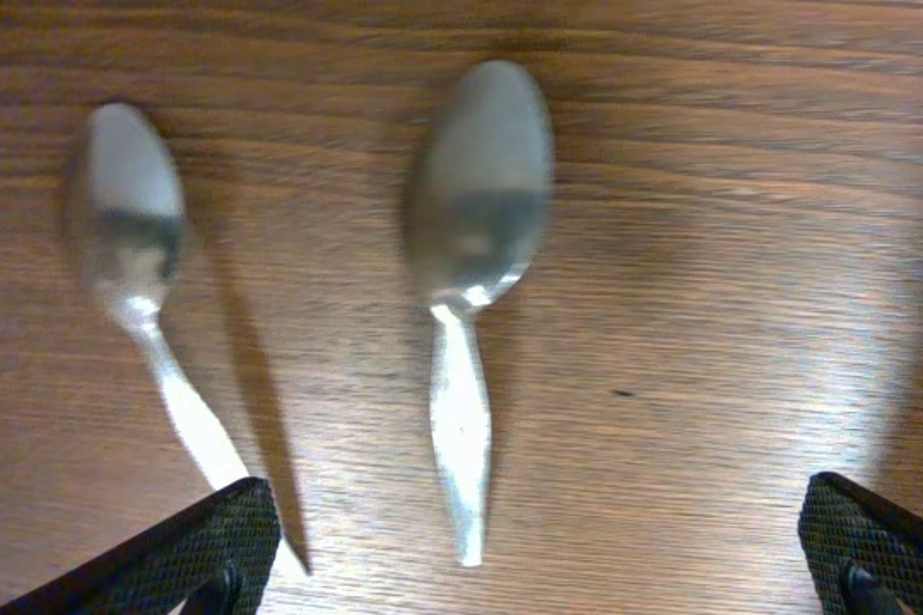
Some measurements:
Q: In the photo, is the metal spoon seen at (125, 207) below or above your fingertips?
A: above
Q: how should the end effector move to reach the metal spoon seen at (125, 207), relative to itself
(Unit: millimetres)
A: 86 mm to the left / 41 mm up / 40 mm forward
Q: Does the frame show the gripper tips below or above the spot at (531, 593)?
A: above
